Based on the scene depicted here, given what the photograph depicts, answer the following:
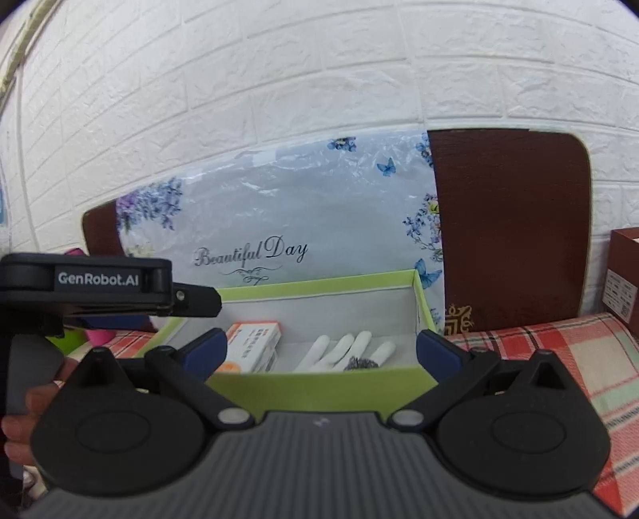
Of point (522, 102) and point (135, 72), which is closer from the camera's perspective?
point (522, 102)

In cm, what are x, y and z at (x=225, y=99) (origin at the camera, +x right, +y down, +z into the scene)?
(-12.5, -21.0, 33.5)

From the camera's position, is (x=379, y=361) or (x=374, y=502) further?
(x=379, y=361)

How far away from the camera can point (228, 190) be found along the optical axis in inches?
13.83

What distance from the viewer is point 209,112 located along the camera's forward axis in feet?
1.134

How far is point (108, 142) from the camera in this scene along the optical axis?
1.315ft

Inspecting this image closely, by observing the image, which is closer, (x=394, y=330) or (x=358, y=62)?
(x=358, y=62)

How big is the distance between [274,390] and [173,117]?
38.8 cm

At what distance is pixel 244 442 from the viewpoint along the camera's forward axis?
0.157ft

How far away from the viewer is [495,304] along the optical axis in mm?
318

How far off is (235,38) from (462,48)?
0.934 ft

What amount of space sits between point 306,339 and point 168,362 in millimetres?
305

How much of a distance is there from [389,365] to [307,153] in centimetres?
24.9

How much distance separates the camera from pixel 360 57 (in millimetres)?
282

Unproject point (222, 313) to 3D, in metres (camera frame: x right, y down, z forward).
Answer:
(-0.133, 0.072, 0.381)

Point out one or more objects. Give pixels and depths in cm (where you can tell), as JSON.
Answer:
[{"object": "orange-and-white medicine box", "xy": [252, 343], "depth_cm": 32.9}, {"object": "green open box", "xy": [320, 383], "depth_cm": 20.0}, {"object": "steel wool scrubber", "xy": [360, 363]}, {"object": "dark red box", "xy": [625, 276]}, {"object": "white glove", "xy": [344, 347], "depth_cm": 34.1}]

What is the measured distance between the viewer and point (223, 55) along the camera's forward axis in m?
0.312

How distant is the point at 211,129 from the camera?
35.4cm
